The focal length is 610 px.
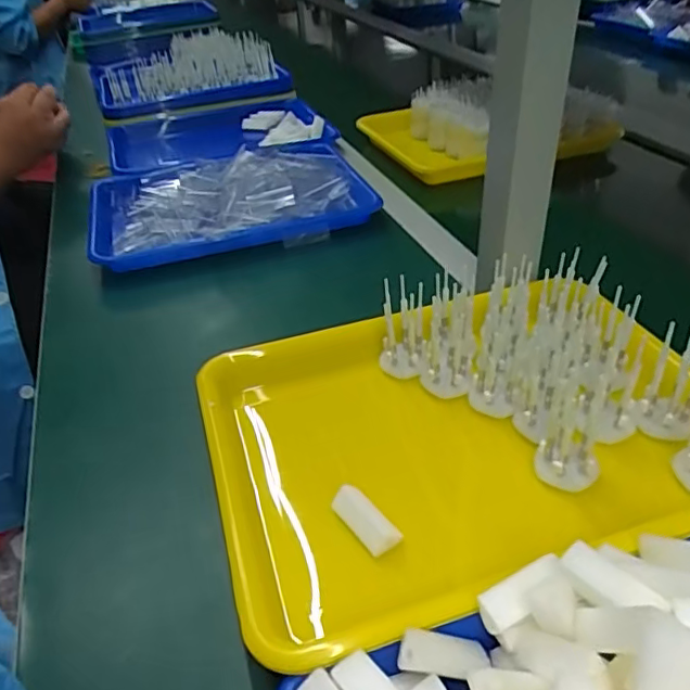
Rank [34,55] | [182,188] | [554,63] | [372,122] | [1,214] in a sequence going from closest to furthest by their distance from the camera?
[554,63], [182,188], [372,122], [1,214], [34,55]

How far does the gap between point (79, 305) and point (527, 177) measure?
0.474 metres

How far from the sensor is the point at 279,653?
280 millimetres

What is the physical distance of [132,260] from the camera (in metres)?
0.664

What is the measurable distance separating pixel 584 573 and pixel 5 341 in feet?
2.841

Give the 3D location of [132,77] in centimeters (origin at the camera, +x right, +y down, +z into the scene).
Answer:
(-42.7, -53.9, 122.0)

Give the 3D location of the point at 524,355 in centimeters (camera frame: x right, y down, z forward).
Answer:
(13.3, 0.8, 44.7)

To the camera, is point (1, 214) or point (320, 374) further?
point (1, 214)

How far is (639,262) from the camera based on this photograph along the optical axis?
2.125m

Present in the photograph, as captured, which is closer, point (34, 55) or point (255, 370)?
point (255, 370)

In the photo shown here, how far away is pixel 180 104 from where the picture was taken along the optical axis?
3.403ft

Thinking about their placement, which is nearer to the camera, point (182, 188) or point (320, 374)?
point (320, 374)

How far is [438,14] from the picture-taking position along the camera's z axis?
1.935 m

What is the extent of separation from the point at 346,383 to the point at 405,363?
0.051m

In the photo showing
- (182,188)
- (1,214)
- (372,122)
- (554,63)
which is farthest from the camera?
(1,214)

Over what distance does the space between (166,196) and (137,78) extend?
1.980 feet

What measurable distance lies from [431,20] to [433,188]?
4.536ft

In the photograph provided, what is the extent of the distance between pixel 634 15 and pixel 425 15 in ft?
2.204

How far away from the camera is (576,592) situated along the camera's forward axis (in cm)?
27.4

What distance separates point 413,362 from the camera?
0.465 metres

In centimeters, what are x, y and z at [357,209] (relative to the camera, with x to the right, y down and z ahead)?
(1.5, -15.8, 70.9)

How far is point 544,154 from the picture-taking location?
0.487 meters

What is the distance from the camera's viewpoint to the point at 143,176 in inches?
32.29
